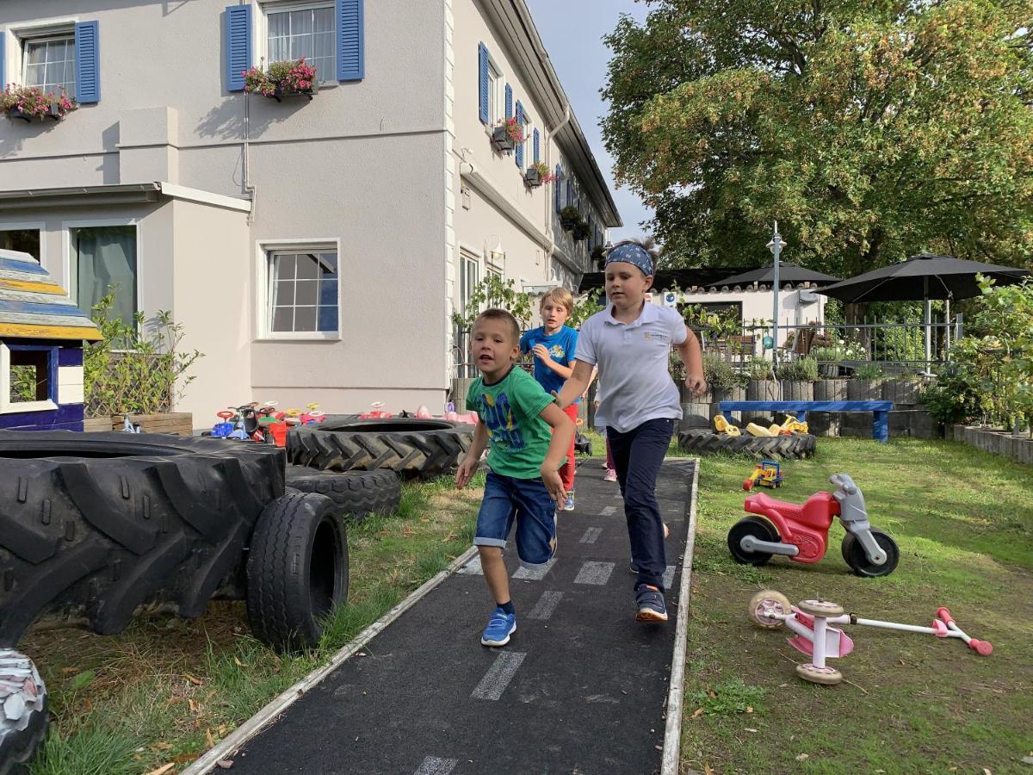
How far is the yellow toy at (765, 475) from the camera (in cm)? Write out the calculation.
Edges: (744, 481), (783, 480)
Physical size ≈ 33.4 cm
Size in pixels = √((783 - 744)² + (481 - 480)²) = 39 px
Focal length ≈ 740 px
Depth = focal length · physical size / size in pixels = 740 · 33.4 / 39 = 633.7 cm
